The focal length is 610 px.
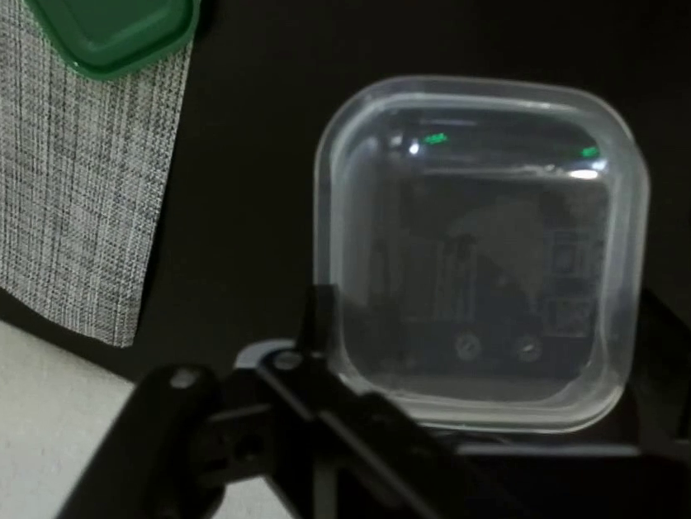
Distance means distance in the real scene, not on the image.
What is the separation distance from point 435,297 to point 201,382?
8.0 cm

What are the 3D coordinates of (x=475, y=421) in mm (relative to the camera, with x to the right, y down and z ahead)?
(37, 47, 174)

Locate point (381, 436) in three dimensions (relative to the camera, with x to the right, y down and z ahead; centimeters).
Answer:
(0.5, 2.7, 9.1)

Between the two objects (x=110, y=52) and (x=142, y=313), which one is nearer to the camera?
(x=110, y=52)

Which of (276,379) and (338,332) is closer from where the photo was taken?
(276,379)

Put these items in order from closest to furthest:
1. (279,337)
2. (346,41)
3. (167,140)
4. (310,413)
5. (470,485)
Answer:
(470,485), (310,413), (346,41), (167,140), (279,337)

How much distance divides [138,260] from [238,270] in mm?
67

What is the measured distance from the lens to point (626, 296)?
166 mm

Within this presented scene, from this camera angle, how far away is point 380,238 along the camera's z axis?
0.17m

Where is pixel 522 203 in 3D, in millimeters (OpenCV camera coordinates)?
(49, -16, 168)

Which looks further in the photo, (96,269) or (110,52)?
(96,269)

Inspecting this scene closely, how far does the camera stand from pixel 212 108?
11.70 inches

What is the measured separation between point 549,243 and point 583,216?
0.01 meters

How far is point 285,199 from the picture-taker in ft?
1.02

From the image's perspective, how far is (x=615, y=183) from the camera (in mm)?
166

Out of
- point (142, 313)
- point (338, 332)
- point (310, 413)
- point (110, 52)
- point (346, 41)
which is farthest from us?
point (142, 313)

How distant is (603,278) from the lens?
167 mm

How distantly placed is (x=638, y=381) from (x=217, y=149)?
22.8 cm

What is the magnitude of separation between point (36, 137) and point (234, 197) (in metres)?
0.12

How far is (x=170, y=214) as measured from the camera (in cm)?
34.4

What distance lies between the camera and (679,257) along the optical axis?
0.832ft

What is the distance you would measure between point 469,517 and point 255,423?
53mm

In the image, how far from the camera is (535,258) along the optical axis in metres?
0.17
